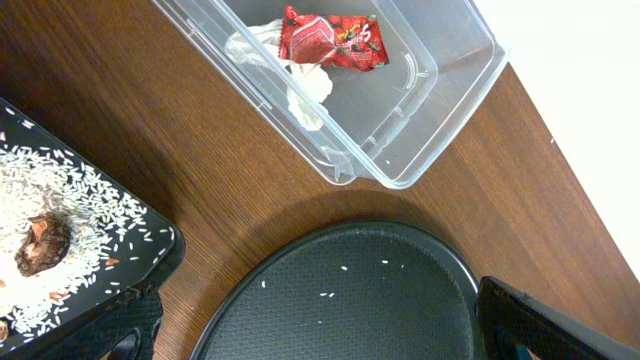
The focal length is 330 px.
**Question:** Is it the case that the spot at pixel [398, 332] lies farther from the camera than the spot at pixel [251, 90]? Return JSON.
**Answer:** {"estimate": true}

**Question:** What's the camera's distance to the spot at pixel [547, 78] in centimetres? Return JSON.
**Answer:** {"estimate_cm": 40.9}

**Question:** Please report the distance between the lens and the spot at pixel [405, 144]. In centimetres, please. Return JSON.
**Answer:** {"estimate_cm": 29.9}

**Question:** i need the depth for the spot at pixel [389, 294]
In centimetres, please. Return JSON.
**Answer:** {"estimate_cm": 36.5}

